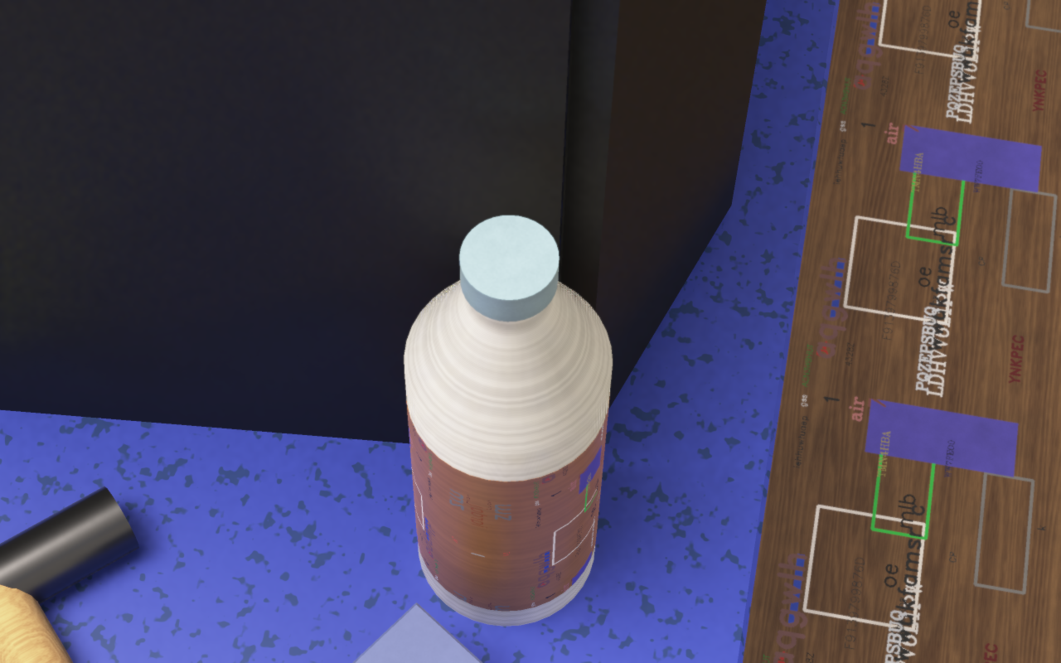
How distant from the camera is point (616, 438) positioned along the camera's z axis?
2.829ft

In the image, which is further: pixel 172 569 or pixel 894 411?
pixel 894 411

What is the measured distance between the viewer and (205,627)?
32.31 inches

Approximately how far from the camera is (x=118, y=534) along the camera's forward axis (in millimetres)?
815

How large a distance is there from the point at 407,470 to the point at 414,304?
0.362 ft

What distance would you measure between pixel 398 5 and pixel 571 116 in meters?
0.077

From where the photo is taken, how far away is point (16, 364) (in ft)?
2.722

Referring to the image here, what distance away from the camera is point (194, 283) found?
76.5 cm

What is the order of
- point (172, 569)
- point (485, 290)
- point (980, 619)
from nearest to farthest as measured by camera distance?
point (485, 290), point (172, 569), point (980, 619)

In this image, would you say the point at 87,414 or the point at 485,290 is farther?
the point at 87,414

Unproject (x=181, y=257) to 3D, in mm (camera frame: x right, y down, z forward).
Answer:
(-120, -26, 750)

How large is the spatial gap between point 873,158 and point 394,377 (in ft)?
3.602

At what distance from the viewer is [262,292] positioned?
0.767 m

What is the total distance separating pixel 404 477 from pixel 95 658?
5.36 inches

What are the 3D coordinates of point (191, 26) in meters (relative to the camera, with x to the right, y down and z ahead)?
(-0.099, -0.089, 0.636)

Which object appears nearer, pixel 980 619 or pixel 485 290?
pixel 485 290

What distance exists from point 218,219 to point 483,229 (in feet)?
0.364

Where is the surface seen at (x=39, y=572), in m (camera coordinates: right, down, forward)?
(-0.181, 0.089, 0.805)

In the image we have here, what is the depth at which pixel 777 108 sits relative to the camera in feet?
3.092

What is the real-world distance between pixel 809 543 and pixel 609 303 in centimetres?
92.4

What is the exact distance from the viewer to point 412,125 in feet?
2.198

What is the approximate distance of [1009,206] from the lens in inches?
71.72

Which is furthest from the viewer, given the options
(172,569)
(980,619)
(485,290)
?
(980,619)
